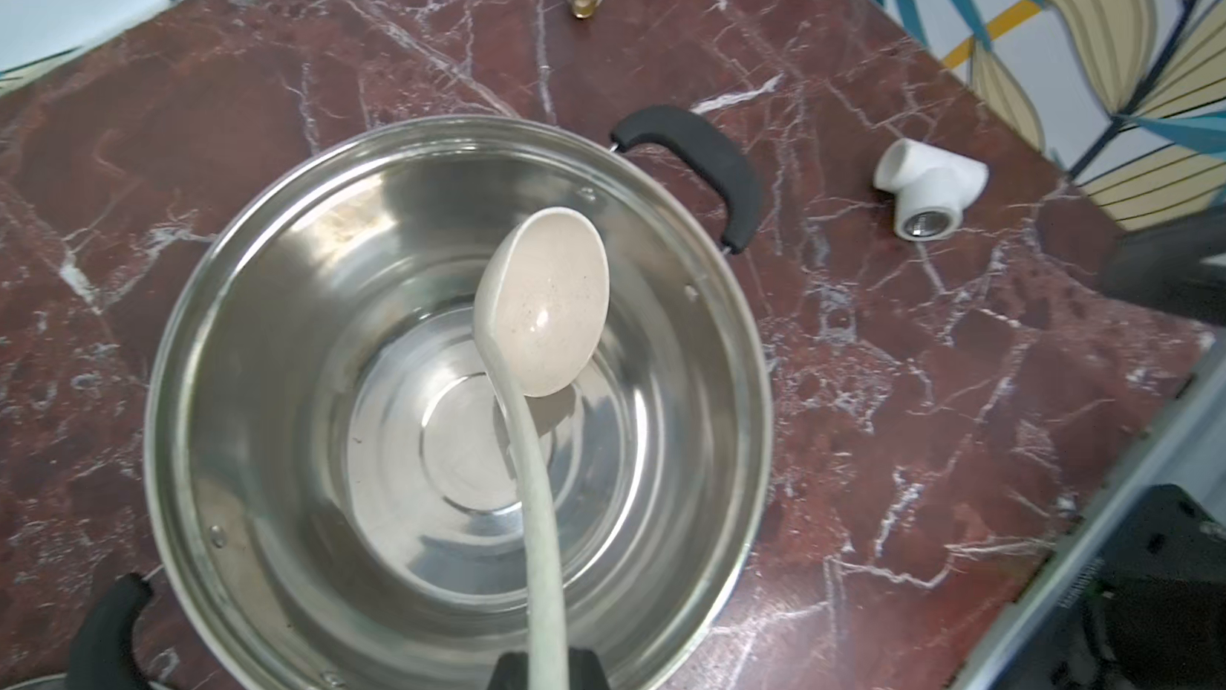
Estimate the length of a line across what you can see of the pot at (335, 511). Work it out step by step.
True size ≈ 25.8 cm
Opposite edges: (153, 522), (759, 342)
Size in the image = √((759 - 153)² + (522 - 342)²) = 632 px
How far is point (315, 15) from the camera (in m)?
0.40
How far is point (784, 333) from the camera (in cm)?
35.8
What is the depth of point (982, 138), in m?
0.41
